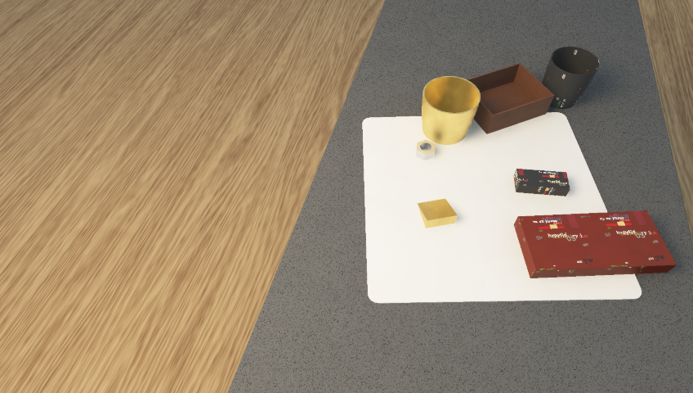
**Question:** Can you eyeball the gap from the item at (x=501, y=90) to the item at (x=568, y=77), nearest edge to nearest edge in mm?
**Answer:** roughly 13 mm

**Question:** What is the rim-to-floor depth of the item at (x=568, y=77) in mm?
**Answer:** roughly 80 mm

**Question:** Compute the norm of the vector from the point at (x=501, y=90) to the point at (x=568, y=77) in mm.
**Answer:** roughly 130 mm

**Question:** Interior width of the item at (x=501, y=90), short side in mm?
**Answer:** roughly 102 mm

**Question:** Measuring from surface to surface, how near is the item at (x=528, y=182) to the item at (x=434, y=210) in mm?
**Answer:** roughly 119 mm

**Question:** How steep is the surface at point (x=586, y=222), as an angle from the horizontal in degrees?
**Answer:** roughly 0°

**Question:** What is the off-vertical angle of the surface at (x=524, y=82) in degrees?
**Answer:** roughly 0°

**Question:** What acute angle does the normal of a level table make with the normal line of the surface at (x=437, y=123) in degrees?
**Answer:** roughly 86°

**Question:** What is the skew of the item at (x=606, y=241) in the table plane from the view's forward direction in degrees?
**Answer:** roughly 89°

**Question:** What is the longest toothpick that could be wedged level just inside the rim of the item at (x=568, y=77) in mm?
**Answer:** roughly 83 mm

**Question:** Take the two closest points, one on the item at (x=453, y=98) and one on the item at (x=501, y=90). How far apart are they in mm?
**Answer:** roughly 17 mm

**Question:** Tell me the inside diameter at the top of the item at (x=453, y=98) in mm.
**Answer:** roughly 95 mm

